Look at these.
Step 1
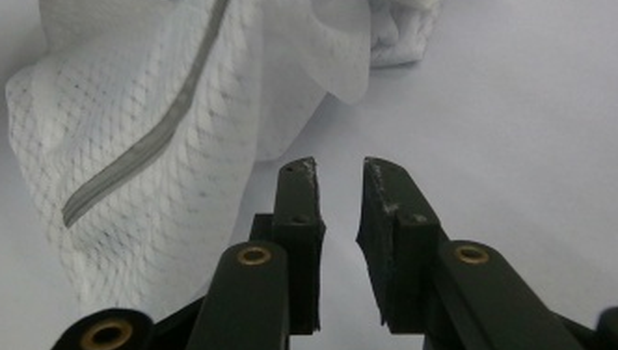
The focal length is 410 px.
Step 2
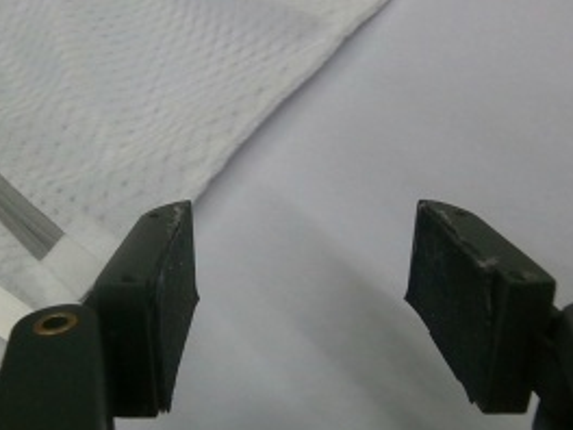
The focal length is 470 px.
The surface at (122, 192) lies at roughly 16.7 cm from the camera.
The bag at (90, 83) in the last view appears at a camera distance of 19.9 cm.
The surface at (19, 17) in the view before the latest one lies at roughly 31.7 cm from the camera.
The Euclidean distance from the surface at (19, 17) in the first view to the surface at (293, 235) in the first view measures 35.4 cm.
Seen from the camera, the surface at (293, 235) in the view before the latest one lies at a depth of 7.6 cm.
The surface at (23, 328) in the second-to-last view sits 17.4 cm from the camera.
